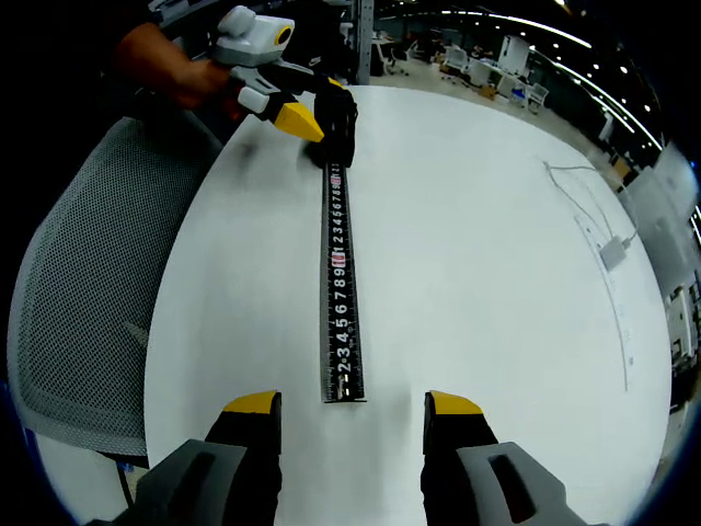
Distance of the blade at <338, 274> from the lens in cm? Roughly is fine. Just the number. 17
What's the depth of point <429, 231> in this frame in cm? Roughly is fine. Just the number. 20
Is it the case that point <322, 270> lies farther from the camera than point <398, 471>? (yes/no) Yes
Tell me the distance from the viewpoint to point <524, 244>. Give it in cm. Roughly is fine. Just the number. 20
